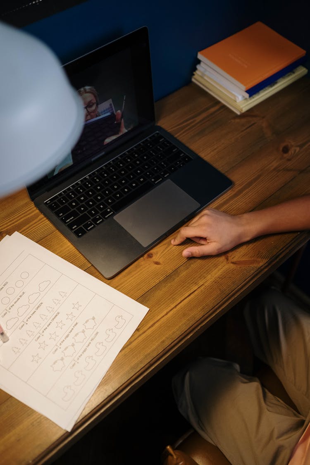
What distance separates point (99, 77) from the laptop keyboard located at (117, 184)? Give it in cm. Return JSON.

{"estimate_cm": 15.1}

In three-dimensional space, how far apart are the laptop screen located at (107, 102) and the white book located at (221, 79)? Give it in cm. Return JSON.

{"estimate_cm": 22.3}

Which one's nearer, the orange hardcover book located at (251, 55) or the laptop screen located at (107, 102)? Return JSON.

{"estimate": "laptop screen"}

